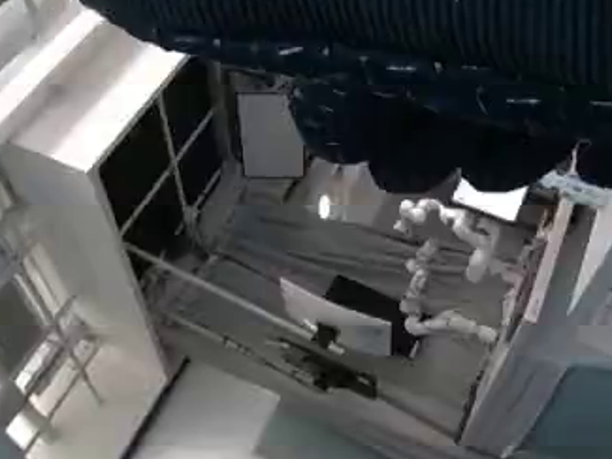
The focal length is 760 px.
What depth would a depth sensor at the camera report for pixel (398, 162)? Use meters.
Estimated at 0.129 m.
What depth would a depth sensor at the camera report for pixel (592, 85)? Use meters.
Estimated at 0.074 m.
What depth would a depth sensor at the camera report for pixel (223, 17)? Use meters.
Estimated at 0.090 m.
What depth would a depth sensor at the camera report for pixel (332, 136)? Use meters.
Estimated at 0.121 m.
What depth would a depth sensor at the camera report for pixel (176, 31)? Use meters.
Estimated at 0.094 m.
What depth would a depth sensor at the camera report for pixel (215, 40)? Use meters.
Estimated at 0.093 m.
